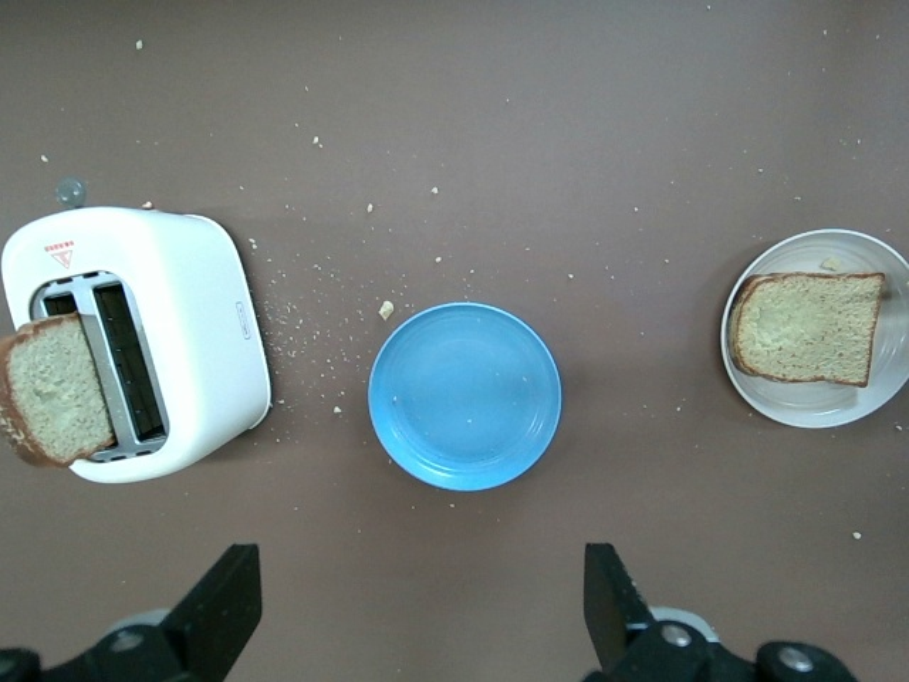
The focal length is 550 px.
1. Which way should the end effector shift to line up with the toaster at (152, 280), left or right?
Left, as far as I can tell.
2. For pointing straight at the toaster, is the needed shift up or down in the camera frame?
Up, in the image.
3. How far forward is the toaster, measured from the fingertips along where the gripper points (cm)?
Approximately 26.7 centimeters.
4. Measure the sideways offset of the blue plate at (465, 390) from the jaws. Use cm.
Roughly 1.6 centimeters right for the blue plate.
5. What is the remaining forward travel for the fingers to reach the blue plate (cm)?
About 41.7 centimeters, forward only.
